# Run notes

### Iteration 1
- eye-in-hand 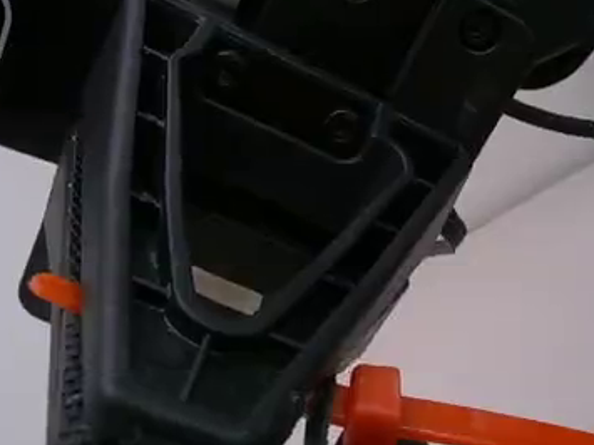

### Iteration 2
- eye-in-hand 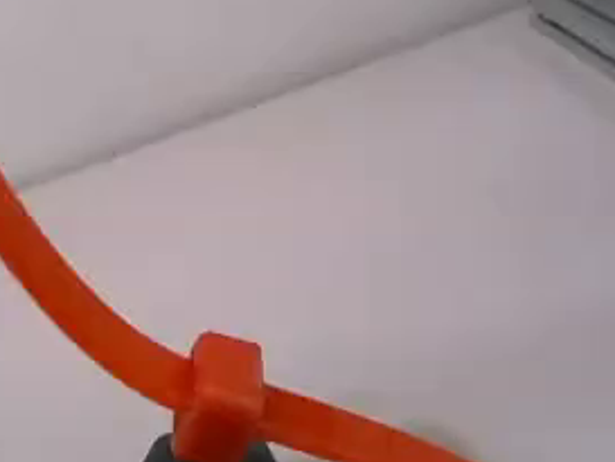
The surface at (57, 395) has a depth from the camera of 25 in.
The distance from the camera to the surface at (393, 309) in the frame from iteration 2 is 24 in.
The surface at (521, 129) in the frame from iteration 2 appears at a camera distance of 29 in.
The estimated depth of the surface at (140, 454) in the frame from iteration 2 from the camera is 22 in.
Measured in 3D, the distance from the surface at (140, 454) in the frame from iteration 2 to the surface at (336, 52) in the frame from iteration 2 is 20 in.
